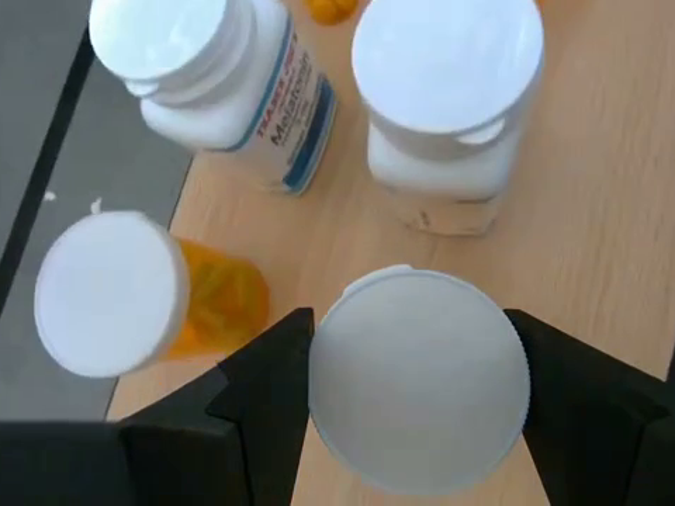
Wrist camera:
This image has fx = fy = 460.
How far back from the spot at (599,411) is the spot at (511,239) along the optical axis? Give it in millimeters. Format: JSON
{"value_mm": 96}
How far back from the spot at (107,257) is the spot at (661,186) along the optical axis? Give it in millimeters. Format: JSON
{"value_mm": 24}
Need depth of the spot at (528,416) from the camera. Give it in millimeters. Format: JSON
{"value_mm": 90}
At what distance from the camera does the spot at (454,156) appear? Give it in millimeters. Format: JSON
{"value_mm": 102}
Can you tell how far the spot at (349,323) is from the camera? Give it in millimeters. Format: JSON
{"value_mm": 91}
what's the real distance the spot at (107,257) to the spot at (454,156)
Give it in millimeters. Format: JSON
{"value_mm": 94}
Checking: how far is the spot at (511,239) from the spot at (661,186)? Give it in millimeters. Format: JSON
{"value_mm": 53}
